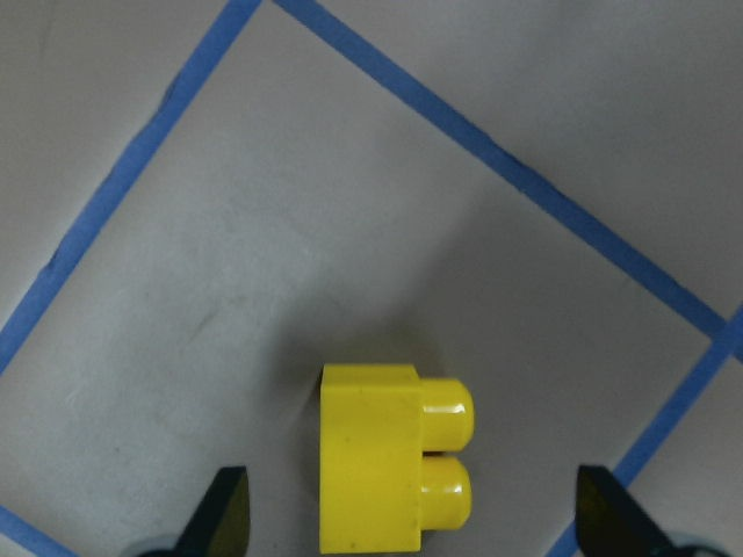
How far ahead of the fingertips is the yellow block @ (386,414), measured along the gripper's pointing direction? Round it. 3 centimeters or so.
